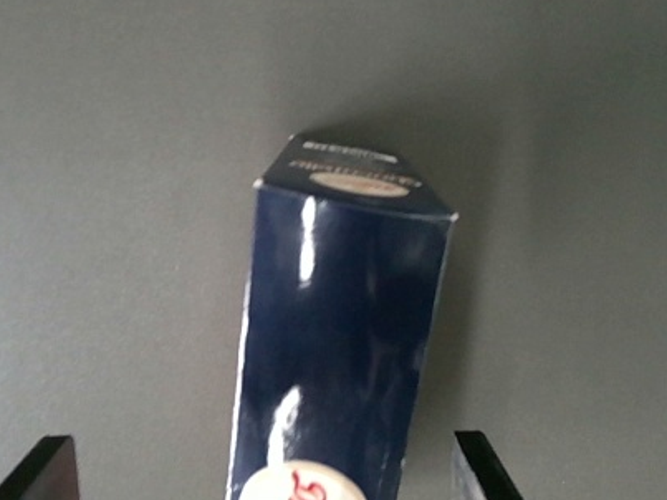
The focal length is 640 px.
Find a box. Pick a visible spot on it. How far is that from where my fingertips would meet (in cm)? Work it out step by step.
Where the fingertips would meet: pixel (258, 433), depth: about 16.3 cm
Box: pixel (351, 227), depth: about 12.8 cm
Forward = object depth - fingertip depth = 12.8 - 16.3 = -3.5 cm
Right of the fingertips: about 2.1 cm
Down from the fingertips: about -5.2 cm
Distance = sqrt(forward^2 + right^2 + down^2) = sqrt((-3.5)^2 + 2.1^2 + (-5.2)^2) = 6.6 cm
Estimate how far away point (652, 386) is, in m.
0.263
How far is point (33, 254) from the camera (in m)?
0.268
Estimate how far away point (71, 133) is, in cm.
25.6
